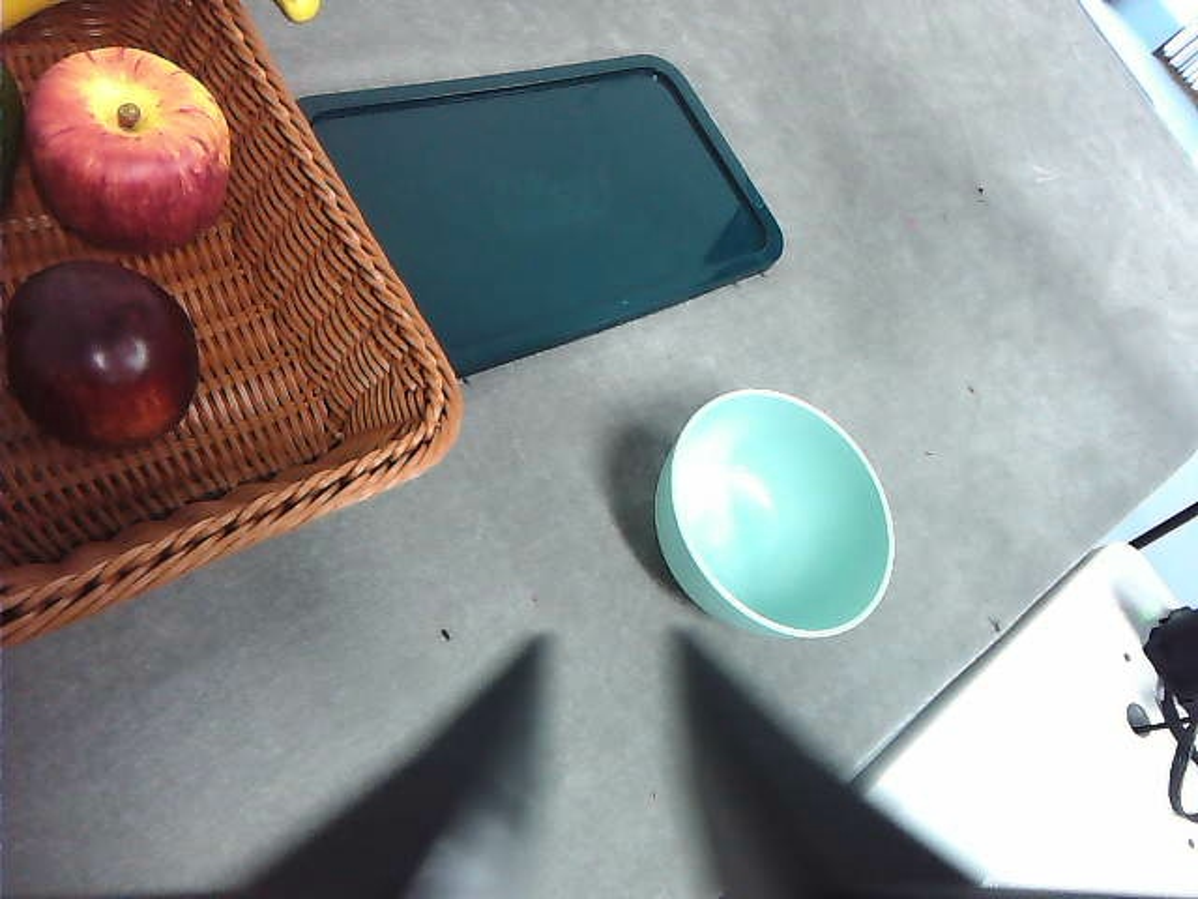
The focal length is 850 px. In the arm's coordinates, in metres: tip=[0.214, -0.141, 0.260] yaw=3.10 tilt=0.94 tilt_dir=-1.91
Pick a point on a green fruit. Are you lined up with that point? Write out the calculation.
Green fruit: pixel (10, 98)
Spot straight below the gripper: (380, 833)
Offset right in the image ≈ -0.177 m
Offset up in the image ≈ 0.235 m
Image right, in the arm's axes = (cos(yaw), sin(yaw)) = (cos(3.10), sin(3.10)) = (-0.999, 0.042)
Image up, in the arm's axes = (-sin(yaw), cos(yaw)) = (-0.042, -0.999)
Move = offset right × image right + offset up × image up = -0.177 × (-0.999, 0.042) + 0.235 × (-0.042, -0.999) = (0.167, -0.242) m
Goal = tip + move = (0.214, -0.141) + (0.167, -0.242) = (0.381, -0.383) m
Distance to move = √(0.167² + (-0.242)²) = 0.294 m
Lined up (within 0.02 m)? 0.294 ≥ 0.02, so no
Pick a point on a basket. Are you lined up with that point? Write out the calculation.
Basket: pixel (326, 403)
Spot straight below the gripper: (380, 833)
Offset right in the image ≈ -0.048 m
Offset up in the image ≈ 0.165 m
Image right, in the arm's axes = (cos(yaw), sin(yaw)) = (cos(3.10), sin(3.10)) = (-0.999, 0.042)
Image up, in the arm's axes = (-sin(yaw), cos(yaw)) = (-0.042, -0.999)
Move = offset right × image right + offset up × image up = -0.048 × (-0.999, 0.042) + 0.165 × (-0.042, -0.999) = (0.041, -0.167) m
Goal = tip + move = (0.214, -0.141) + (0.041, -0.167) = (0.255, -0.308) m
Distance to move = √(0.041² + (-0.167)²) = 0.172 m
Lined up (within 0.02 m)? 0.172 ≥ 0.02, so no
